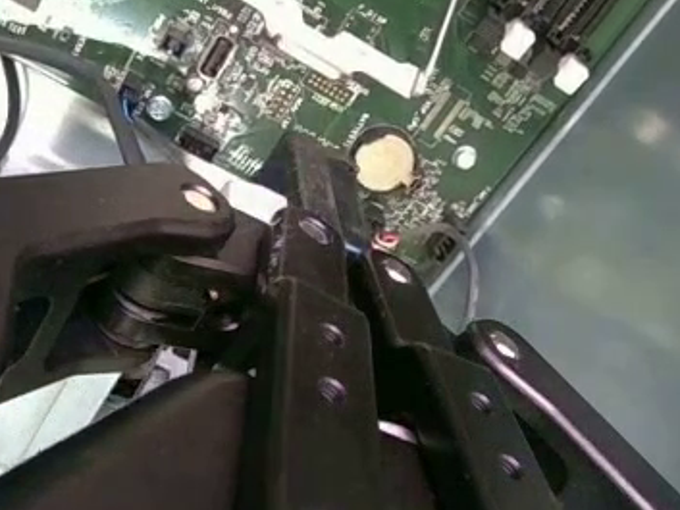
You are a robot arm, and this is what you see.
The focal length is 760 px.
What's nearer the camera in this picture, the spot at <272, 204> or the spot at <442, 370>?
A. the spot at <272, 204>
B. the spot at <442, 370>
B
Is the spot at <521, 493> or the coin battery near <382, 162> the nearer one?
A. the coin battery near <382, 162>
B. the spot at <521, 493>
B
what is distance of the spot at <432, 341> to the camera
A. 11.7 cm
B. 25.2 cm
A
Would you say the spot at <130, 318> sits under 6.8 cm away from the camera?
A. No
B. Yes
A
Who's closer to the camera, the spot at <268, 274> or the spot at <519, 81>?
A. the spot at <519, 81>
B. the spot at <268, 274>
B
